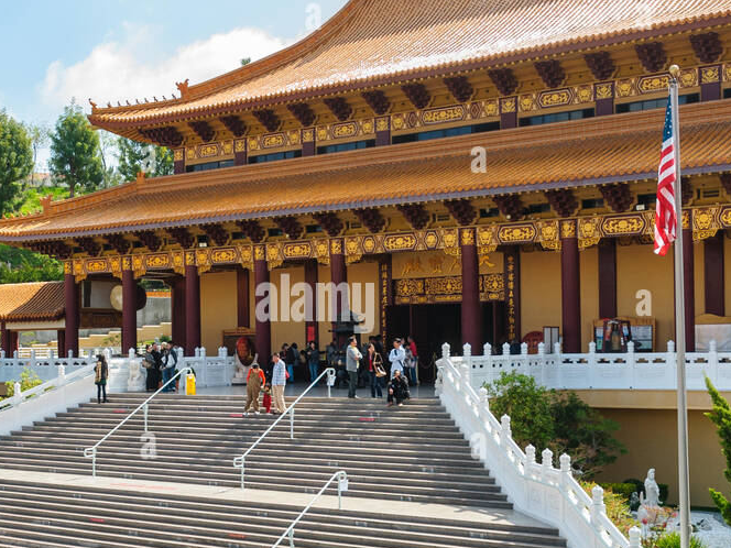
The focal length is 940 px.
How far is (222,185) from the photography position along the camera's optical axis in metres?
31.3

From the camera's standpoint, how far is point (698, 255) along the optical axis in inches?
977

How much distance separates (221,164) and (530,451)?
63.2 ft

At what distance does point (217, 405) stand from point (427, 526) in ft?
31.5

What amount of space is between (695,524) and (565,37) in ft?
43.8

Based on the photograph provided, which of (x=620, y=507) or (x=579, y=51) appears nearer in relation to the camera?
(x=620, y=507)

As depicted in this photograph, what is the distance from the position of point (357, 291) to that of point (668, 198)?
17181 mm

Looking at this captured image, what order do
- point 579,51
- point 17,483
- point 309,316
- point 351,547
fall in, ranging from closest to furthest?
point 351,547 < point 17,483 < point 579,51 < point 309,316

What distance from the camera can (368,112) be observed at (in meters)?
29.8

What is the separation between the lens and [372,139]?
2953 cm

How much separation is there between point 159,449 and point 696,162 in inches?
549

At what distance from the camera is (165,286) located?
3384 cm

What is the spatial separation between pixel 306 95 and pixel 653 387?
14.2 meters

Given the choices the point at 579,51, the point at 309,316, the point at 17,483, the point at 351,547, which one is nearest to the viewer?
the point at 351,547

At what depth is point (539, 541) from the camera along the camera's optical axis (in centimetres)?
1460

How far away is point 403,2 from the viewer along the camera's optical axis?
3379cm

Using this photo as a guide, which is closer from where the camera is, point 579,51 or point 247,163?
point 579,51

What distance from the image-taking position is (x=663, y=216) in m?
13.6

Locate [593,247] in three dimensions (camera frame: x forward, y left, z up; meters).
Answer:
(26.47, -6.30, 0.71)

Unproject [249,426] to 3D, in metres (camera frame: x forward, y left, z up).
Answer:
(22.10, 2.79, -3.65)

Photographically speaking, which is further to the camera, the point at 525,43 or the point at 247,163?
the point at 247,163

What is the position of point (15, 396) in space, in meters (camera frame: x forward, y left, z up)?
(25.23, 9.67, -3.38)

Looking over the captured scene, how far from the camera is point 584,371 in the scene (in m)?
21.5
